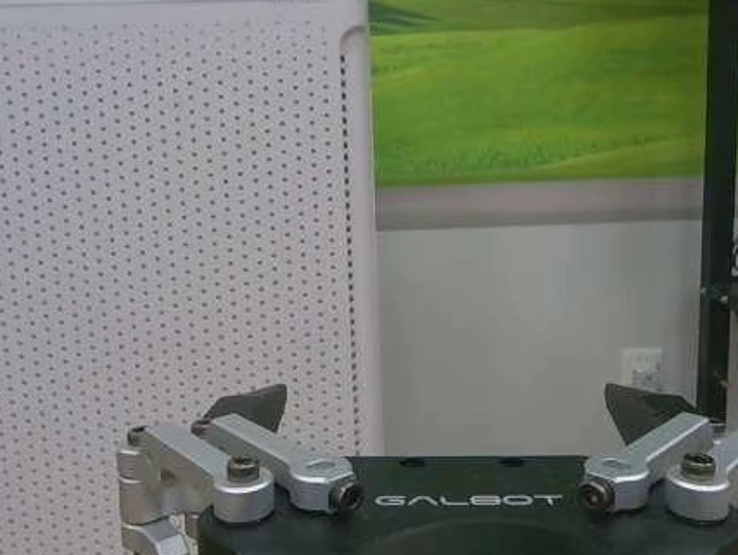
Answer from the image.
Estimate how far from the lens pixel (251, 353) is.
A. 82.3 cm B. 55.6 cm
Answer: A
What distance separates pixel (261, 63) from the camera?
A. 76.0 cm B. 38.2 cm
Answer: A
Straight-line distance, pixel (572, 381) to pixel (120, 47)?
A. 171.0 cm B. 102.8 cm C. 284.7 cm D. 473.8 cm
Answer: B
I want to know how far pixel (572, 381) is from the camera.
A. 136.1 cm B. 236.4 cm
Answer: A
